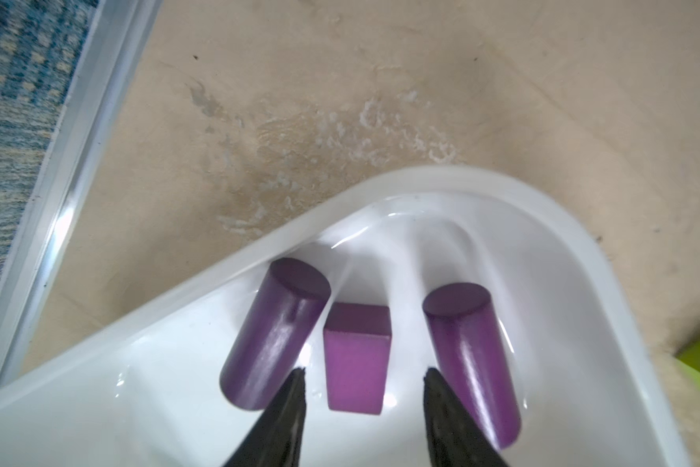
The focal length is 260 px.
[INFO] the purple bar side-to-side offset: 0.5cm to the left
[INFO] distance camera to the purple bar: 11.7cm
